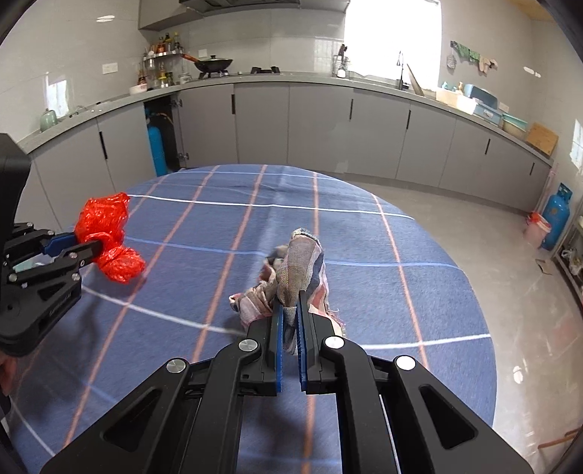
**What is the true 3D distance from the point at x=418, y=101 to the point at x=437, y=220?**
87.1 centimeters

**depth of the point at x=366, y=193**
35.5 centimeters

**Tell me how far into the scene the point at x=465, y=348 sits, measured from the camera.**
14.7 centimeters

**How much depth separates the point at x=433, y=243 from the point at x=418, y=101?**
100.1 centimeters

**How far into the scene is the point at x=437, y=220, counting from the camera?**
144.1 centimeters

